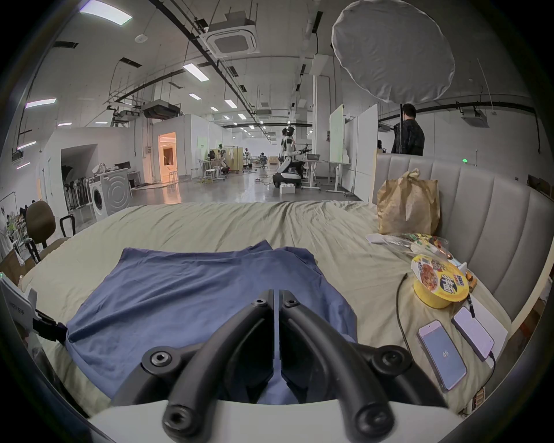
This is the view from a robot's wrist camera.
the spot at pixel column 284, row 262 z distance from camera ... 0.37 m
which nearer the spot at pixel column 349, row 122 or the spot at pixel column 147, row 166 ... the spot at pixel column 349, row 122
camera range to the spot at pixel column 305, row 78 ... 4.73 m
distance from camera to the spot at pixel column 256, row 199 ... 3.21 m
camera-to-spot at pixel column 230, row 110 distance ... 6.18 m
